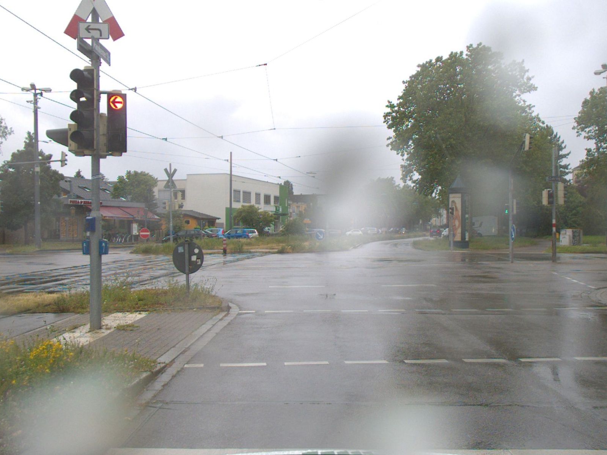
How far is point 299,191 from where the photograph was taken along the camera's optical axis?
36.2m

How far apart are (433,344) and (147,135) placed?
499cm

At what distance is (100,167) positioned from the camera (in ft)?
28.9

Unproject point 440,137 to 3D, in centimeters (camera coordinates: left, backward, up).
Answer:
(-1099, -4882, 692)

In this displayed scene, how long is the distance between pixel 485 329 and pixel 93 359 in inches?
223

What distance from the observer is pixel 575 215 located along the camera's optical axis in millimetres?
69825

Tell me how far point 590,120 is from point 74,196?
46.9 meters

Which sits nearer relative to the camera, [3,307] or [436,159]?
[3,307]

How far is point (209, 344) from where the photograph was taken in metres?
7.92

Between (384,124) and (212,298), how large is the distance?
45.1m

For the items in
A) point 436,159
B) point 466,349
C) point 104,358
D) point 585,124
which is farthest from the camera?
point 436,159

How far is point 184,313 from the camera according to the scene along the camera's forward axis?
10.4 m

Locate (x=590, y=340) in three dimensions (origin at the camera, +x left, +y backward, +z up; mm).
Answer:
(-3900, -8237, -1461)

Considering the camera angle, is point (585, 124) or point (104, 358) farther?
point (585, 124)

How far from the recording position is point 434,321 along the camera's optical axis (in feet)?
32.5

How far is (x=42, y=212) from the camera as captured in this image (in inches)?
1966

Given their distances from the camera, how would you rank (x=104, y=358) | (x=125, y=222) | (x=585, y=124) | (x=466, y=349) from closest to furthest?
(x=104, y=358) → (x=466, y=349) → (x=585, y=124) → (x=125, y=222)

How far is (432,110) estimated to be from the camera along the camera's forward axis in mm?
52010

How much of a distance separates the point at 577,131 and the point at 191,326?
38.4 metres

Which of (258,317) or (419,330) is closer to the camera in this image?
(419,330)

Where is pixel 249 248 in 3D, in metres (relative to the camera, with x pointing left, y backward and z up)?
(3.73, -42.30, -1.36)

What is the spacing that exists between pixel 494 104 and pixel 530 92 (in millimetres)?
6195

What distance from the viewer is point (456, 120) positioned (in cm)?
4837
